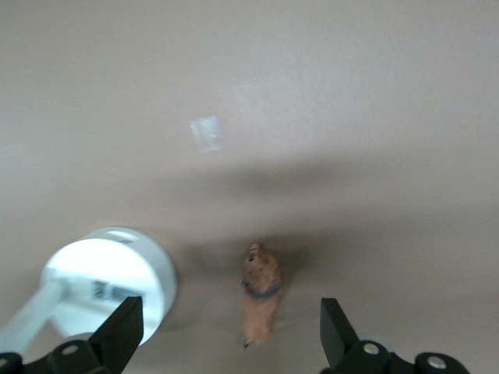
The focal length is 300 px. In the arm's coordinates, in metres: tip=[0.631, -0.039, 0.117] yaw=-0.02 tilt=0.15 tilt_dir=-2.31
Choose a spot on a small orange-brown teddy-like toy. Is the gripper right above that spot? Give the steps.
Small orange-brown teddy-like toy: pixel (262, 270)
Going straight down, the gripper lands at: (254, 227)
Error right in the image ~ 0.011 m
Error up in the image ~ -0.012 m
Image right, in the arm's axes = (cos(yaw), sin(yaw)) = (cos(-0.02), sin(-0.02)) = (1.000, -0.020)
Image up, in the arm's axes = (-sin(yaw), cos(yaw)) = (0.020, 1.000)
Move = error right * image right + error up * image up = 0.011 * (1.000, -0.020) + (-0.012) * (0.020, 1.000) = (0.011, -0.012) m
New position = tip + move = (0.631, -0.039) + (0.011, -0.012) = (0.642, -0.051) m
Distance to move = sqrt(0.011**2 + (-0.012)**2) = 0.016 m
Lined up (within 0.02 m)? 0.016 < 0.02, so yes
